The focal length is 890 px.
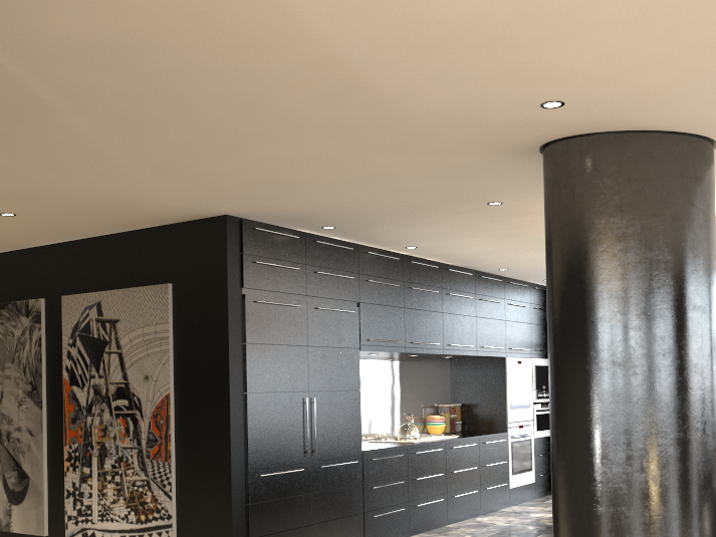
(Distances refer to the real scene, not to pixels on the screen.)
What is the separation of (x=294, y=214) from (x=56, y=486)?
290cm

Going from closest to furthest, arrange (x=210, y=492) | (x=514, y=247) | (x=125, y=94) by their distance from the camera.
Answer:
(x=125, y=94) → (x=210, y=492) → (x=514, y=247)

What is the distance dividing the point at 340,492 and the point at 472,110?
3.79 meters

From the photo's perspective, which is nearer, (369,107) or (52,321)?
(369,107)

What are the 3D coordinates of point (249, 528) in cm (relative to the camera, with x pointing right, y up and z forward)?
(-74, -176, 588)

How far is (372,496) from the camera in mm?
7155

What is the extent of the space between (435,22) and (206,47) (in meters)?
0.80

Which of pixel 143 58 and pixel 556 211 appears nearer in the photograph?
pixel 143 58

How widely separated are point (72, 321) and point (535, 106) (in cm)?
425

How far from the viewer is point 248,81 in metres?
3.54

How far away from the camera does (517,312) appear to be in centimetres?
993

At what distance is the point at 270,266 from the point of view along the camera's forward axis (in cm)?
636

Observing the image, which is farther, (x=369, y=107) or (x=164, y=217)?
(x=164, y=217)

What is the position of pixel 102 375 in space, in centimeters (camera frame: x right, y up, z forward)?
(-189, -80, 654)

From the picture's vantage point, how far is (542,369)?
1042cm

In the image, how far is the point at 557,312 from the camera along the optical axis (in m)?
4.35

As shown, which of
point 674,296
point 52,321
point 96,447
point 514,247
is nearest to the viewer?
point 674,296

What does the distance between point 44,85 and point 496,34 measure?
1732mm

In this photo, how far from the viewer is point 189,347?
6.13 m

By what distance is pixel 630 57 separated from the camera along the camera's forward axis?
3.37 metres

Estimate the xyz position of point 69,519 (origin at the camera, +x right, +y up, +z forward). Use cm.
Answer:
(-221, -191, 662)

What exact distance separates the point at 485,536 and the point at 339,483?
5.25ft

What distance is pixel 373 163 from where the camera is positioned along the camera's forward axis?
4804 millimetres
